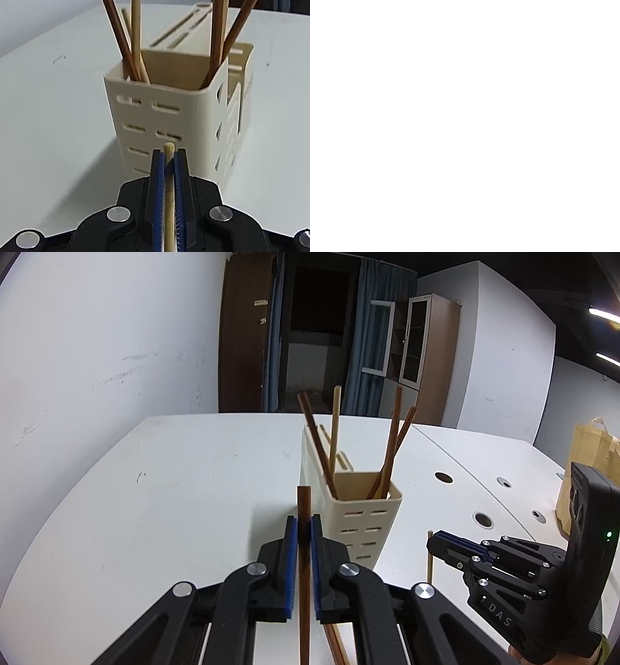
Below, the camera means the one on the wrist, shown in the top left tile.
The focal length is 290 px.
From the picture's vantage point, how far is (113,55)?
2.124ft

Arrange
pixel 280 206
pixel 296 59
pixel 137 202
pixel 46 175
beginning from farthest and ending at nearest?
pixel 296 59, pixel 46 175, pixel 280 206, pixel 137 202

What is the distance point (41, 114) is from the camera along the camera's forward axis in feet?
1.581

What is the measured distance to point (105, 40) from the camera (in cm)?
73.3

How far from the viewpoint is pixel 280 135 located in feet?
1.245

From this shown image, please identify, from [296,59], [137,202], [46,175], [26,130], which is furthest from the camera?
[296,59]

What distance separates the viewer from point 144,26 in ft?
2.552

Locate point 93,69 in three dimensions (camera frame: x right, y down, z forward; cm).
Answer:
(-13.2, -11.8, 60.1)

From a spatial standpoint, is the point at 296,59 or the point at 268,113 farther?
the point at 296,59

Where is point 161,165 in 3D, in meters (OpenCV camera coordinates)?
(0.003, 0.016, 0.119)

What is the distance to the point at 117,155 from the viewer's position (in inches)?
15.18

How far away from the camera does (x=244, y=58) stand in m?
0.315

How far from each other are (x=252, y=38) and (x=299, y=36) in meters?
0.128

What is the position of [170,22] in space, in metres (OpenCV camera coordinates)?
(0.043, -0.293, 0.788)

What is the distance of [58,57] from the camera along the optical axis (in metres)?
0.673

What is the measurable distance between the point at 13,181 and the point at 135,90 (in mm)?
268

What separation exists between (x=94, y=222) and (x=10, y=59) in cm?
75.1

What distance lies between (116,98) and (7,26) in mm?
754

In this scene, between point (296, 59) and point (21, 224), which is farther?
point (296, 59)

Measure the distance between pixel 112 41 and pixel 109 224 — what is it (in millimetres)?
691

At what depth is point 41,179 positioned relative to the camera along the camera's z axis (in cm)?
36.1

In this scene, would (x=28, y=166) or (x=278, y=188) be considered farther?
(x=28, y=166)

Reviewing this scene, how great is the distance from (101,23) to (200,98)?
0.768 meters
